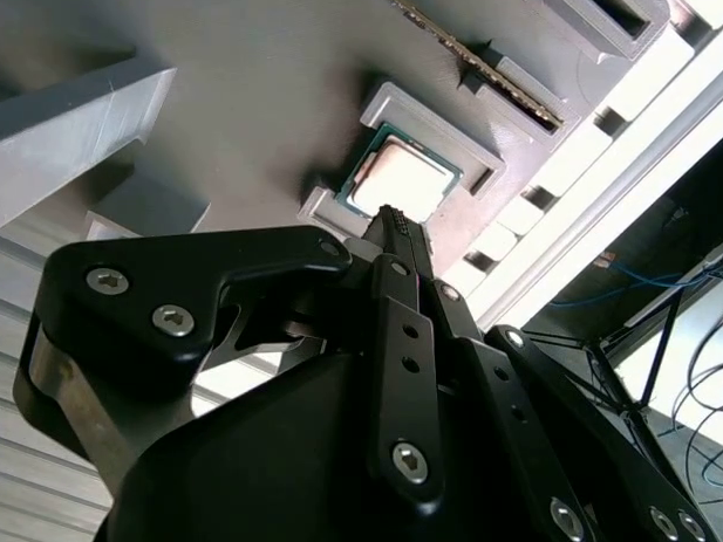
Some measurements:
Q1. Estimate how far from the lens pixel column 520, row 210 is. Give it in centimeters. Round it. Just the number.
A1. 21

Q2. Estimate how far from the lens pixel column 316, row 283 is. Give it in centimeters. Round it. Just the number.
A2. 11

Q3. I'd like to know which is nearer the camera: pixel column 522, row 266 or pixel column 691, row 47.
A3. pixel column 691, row 47

